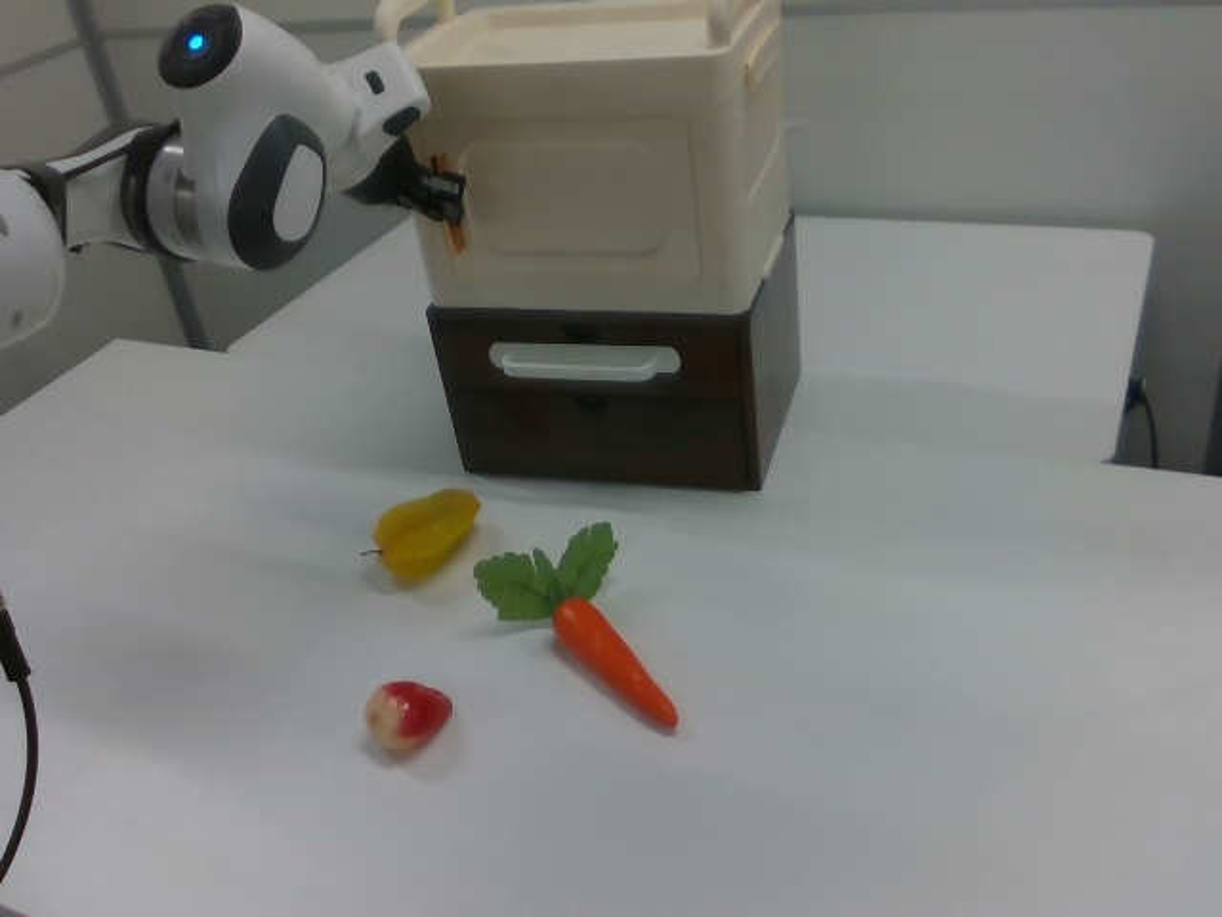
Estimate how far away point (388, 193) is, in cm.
101.0
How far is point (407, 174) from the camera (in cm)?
101.1
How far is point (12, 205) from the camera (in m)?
0.66
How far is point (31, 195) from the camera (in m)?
0.67
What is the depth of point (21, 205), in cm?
66.2
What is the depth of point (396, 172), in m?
1.00
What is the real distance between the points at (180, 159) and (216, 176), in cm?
4.3
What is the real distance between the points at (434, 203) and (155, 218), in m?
0.29
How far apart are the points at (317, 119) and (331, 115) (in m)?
0.02
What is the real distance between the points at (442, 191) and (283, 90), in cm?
22.7
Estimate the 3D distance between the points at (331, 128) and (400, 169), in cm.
10.3
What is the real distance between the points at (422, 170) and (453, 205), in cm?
4.3
